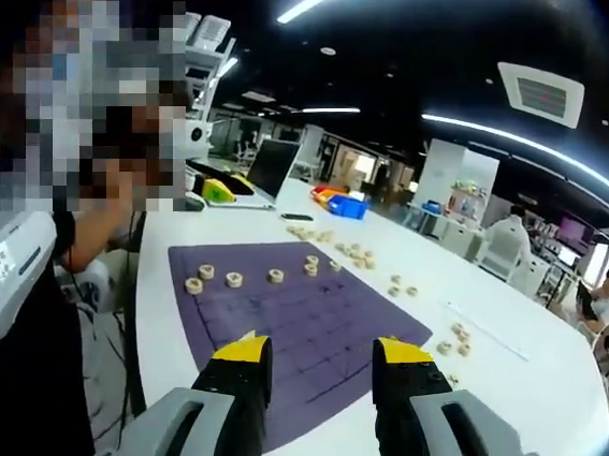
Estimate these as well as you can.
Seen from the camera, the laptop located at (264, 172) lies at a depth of 3.1 feet.
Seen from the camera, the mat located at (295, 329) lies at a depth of 1.0 feet.
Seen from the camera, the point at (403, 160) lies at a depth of 16.4 feet.
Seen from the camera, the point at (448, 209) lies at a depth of 10.5 feet.
